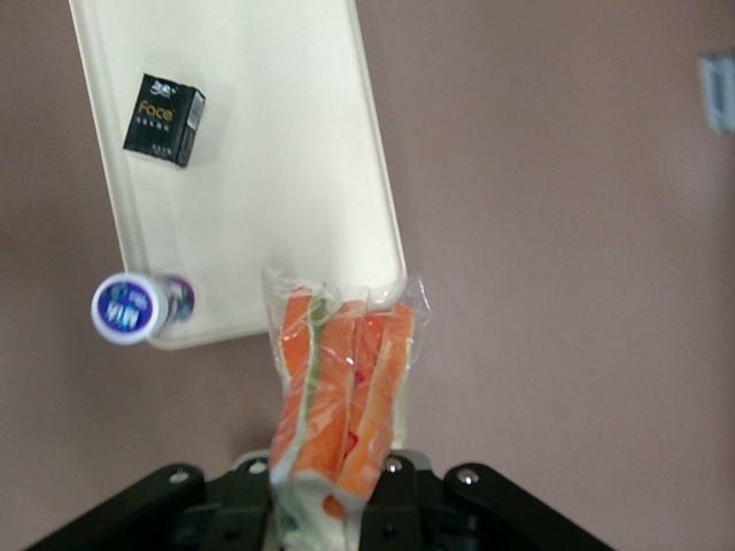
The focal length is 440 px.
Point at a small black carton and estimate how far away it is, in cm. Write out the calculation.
Pixel: (162, 131)
Opposite edges: (155, 156), (176, 83)
Size in pixels = √((176 - 155)² + (156 - 83)²) = 76 px
True size ≈ 6.9 cm
Depth = focal length × true size / size in pixels = 440 × 6.9 / 76 = 39.9 cm
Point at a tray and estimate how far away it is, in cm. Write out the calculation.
Pixel: (281, 188)
Opposite edges: (106, 178), (377, 125)
Size in pixels = √((377 - 106)² + (178 - 125)²) = 276 px
True size ≈ 26.8 cm
Depth = focal length × true size / size in pixels = 440 × 26.8 / 276 = 42.7 cm
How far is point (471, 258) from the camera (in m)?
0.439
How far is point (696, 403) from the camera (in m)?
0.447
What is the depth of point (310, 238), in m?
0.433
